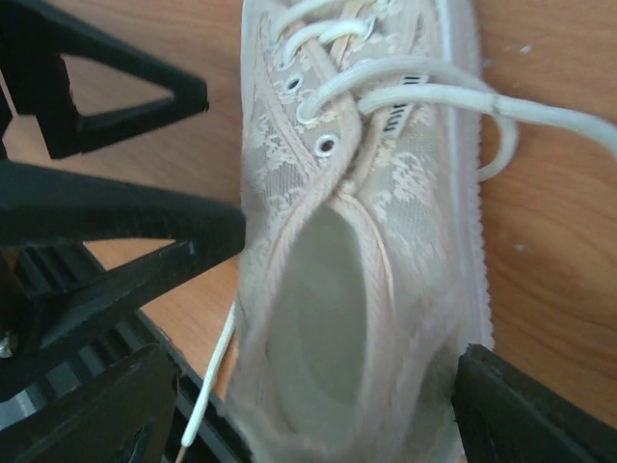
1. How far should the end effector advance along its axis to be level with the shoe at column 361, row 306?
0.3 inches ahead.
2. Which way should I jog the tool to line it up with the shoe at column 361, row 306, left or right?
From what I can see, right.
